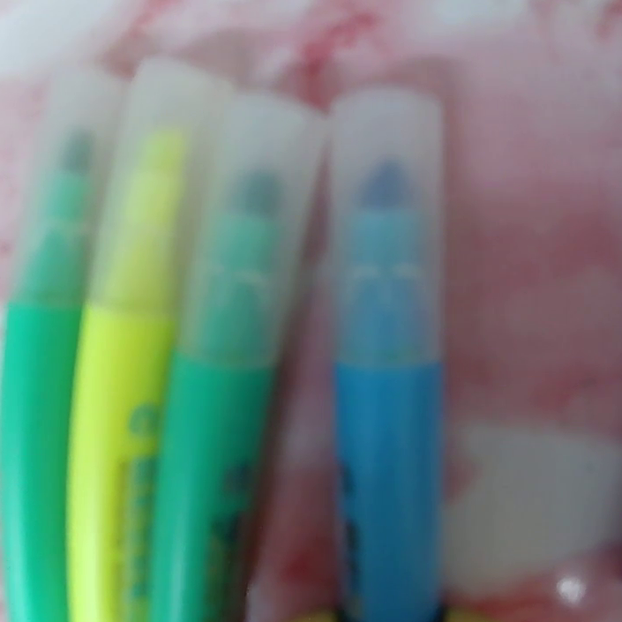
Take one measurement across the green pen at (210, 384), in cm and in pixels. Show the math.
Real size ≈ 1.4 cm
Endpoints: (170, 377), (271, 396)
Size in pixels = √((271 − 170)² + (396 − 377)²) = 103 px
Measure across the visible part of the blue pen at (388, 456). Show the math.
Real size ≈ 1.3 cm
Endpoints: (340, 456), (441, 456)
Size in pixels = 441 − 340 = 101 px
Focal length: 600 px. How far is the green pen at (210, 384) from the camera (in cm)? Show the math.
Depth = focal length × real size / size in pixels = 600 × 1.4 / 103 = 8.2 cm
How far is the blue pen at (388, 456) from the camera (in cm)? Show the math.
Depth = focal length × real size / size in pixels = 600 × 1.3 / 101 = 7.7 cm
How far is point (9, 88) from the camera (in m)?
0.082
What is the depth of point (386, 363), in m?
0.073
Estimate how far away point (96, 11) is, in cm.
8.0
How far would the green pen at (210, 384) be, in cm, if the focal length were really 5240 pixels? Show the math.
Depth = focal length × real size / size in pixels = 5240 × 1.4 / 103 = 71.2 cm
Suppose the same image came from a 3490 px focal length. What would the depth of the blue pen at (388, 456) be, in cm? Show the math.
Depth = focal length × real size / size in pixels = 3490 × 1.3 / 101 = 44.9 cm
